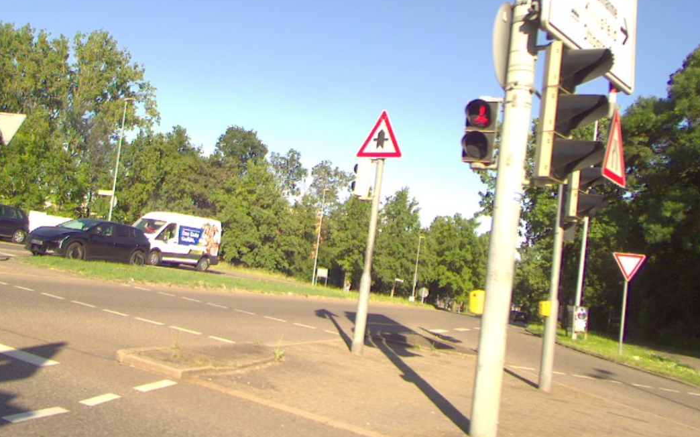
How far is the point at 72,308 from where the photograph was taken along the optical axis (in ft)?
31.4

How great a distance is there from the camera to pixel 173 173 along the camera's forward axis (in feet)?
238

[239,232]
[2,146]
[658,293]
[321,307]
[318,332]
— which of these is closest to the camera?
[318,332]

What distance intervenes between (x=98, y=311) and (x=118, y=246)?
11.9 m

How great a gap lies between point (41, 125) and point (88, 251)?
53.9 metres

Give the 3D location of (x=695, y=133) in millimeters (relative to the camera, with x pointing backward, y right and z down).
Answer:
(-25845, 12075, -2910)

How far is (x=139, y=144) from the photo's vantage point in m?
71.7

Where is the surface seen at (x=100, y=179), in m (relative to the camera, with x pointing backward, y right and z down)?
(-69.81, -27.53, -4.09)

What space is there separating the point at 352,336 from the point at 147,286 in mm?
5827

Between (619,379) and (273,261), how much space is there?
204 ft

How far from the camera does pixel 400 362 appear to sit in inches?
405

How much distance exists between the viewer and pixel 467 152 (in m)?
6.16

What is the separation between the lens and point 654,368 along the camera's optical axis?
17967mm

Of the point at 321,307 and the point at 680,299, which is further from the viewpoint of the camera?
the point at 680,299

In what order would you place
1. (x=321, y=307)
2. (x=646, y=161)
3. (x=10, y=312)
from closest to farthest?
(x=10, y=312) → (x=321, y=307) → (x=646, y=161)

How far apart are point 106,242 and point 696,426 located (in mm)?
16760

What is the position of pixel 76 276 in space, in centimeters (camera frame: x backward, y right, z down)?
(-1531, -666, 137)

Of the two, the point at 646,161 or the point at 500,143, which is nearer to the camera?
the point at 500,143

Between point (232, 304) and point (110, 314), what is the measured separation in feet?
17.7

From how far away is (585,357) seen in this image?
1903 cm

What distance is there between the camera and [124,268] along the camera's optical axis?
738 inches

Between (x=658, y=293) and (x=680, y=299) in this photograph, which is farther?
(x=658, y=293)

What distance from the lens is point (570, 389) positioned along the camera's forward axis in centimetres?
1074
